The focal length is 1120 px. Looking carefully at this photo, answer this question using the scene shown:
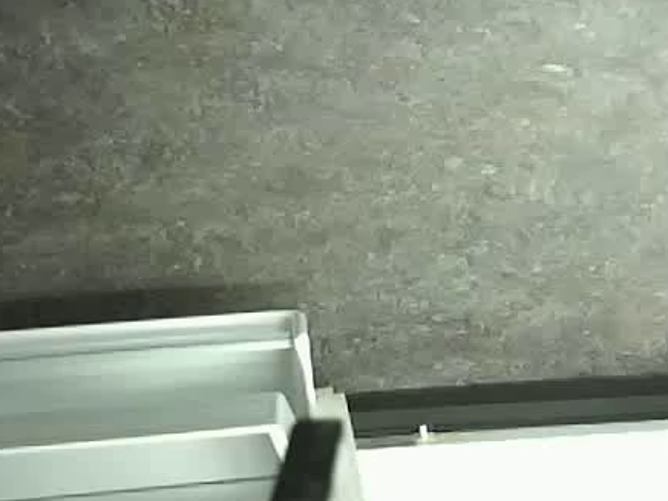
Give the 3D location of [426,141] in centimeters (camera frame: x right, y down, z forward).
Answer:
(12.2, -14.1, 146.7)

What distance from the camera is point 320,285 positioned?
1525mm

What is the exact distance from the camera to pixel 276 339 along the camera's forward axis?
1.302 meters

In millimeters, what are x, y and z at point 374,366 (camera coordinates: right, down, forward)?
(57, 162, 1550)

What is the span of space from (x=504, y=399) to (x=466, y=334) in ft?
0.338

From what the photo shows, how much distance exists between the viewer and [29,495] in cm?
101.4

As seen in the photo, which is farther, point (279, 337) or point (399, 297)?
point (399, 297)

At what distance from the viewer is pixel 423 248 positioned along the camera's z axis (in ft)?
4.950

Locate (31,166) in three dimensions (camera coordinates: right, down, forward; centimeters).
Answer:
(-38.4, -10.6, 148.5)

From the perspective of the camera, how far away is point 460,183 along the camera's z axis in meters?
1.483

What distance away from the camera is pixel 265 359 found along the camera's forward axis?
1268 millimetres

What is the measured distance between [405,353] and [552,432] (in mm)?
234

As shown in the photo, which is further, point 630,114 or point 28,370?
point 630,114

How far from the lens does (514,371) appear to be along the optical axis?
1550mm

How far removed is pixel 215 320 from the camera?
1334 millimetres

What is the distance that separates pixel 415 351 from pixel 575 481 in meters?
0.282

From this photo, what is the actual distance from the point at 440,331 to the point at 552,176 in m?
0.260

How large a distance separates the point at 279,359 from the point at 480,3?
20.41 inches

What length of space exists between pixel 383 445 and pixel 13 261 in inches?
21.56

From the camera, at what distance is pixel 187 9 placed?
1429mm

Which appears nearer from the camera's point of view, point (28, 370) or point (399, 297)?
point (28, 370)
